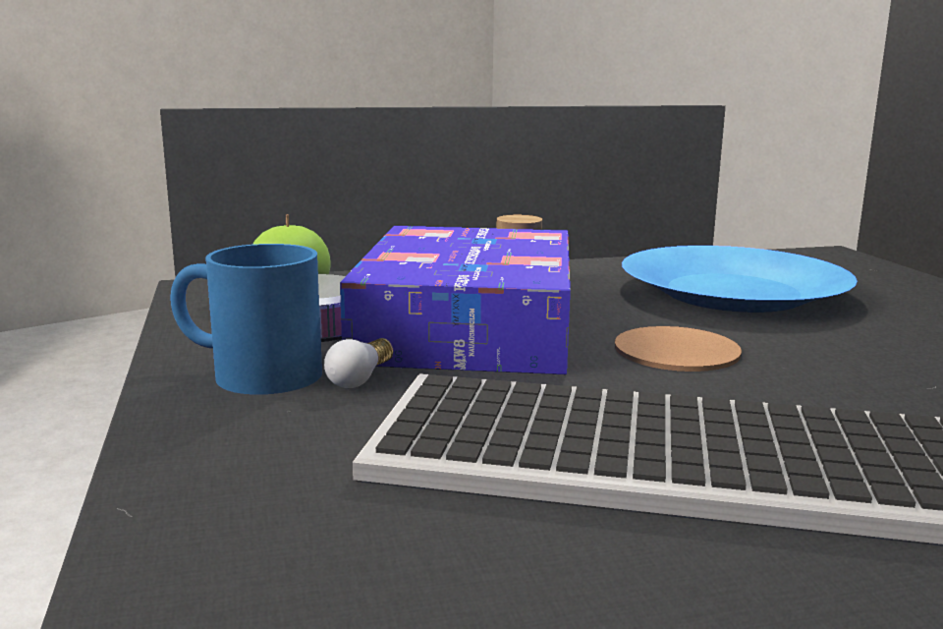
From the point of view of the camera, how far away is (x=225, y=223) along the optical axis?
1154mm

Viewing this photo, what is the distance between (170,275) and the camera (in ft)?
13.155

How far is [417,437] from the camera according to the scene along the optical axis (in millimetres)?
477

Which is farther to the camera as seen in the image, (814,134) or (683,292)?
(814,134)

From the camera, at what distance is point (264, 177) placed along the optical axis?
3.773ft

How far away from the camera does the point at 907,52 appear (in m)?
0.956

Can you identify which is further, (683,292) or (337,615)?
(683,292)

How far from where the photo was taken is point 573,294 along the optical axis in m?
0.816

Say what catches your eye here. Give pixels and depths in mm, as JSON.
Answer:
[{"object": "bulb", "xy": [356, 361], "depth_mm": 568}, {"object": "keyboard", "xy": [667, 456], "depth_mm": 458}]

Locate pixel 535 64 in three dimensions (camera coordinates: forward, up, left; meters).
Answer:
(4.560, 1.304, -0.336)

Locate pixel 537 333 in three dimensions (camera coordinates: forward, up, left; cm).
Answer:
(60.5, -1.3, -4.6)

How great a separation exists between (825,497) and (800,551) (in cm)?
3.4

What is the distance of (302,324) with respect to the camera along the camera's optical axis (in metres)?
0.573

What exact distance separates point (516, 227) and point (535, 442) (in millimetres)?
370

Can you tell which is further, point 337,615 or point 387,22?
point 387,22

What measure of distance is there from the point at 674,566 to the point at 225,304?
12.76 inches

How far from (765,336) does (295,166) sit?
0.688m

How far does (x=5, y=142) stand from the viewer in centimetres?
347.7
